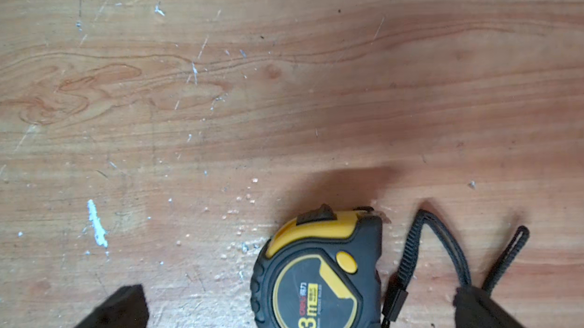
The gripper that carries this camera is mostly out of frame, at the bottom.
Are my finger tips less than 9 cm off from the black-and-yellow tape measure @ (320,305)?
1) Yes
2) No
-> 1
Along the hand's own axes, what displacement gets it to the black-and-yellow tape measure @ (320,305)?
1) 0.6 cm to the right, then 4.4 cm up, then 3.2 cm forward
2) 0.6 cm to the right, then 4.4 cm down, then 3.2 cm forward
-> 2
